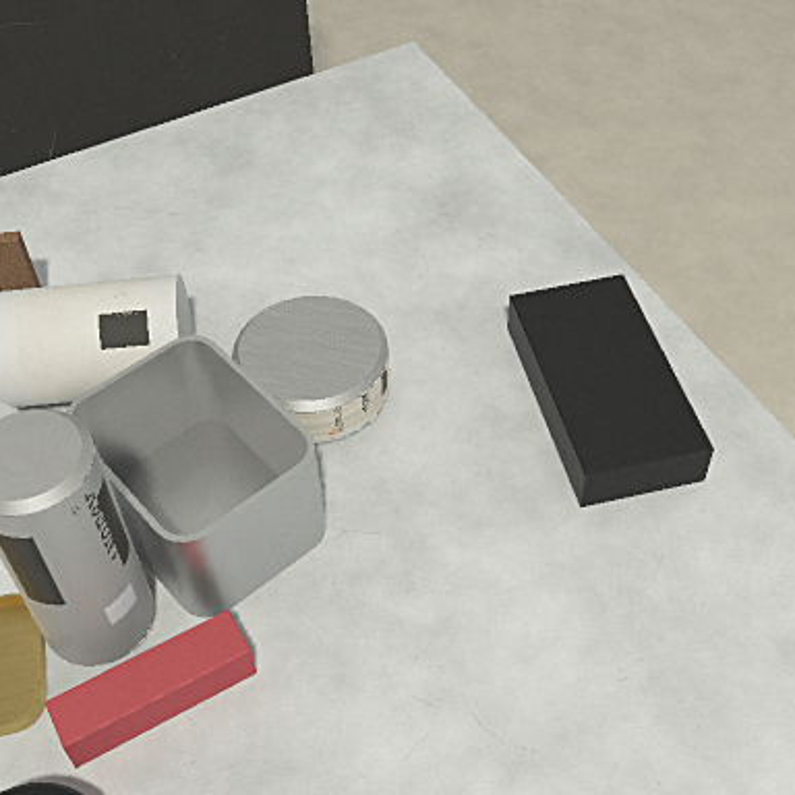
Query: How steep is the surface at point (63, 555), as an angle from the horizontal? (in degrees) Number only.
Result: 90
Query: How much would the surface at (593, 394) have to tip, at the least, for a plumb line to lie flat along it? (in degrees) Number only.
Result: 90
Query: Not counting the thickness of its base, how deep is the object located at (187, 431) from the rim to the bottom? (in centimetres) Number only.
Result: 6.4
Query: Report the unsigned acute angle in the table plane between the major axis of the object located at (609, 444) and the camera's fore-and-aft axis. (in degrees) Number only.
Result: 11
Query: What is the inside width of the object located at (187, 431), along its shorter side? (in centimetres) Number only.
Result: 7.9
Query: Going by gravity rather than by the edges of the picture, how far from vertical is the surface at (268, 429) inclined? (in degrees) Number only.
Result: 0
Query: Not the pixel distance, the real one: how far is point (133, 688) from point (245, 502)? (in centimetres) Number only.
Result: 9.5
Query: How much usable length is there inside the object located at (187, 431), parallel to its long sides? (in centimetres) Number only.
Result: 10.1
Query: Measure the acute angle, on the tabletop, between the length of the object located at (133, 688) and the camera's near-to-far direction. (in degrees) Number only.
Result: 62
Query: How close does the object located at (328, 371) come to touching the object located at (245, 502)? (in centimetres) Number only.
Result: 0.7
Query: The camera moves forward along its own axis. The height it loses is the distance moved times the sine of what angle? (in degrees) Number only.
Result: 50
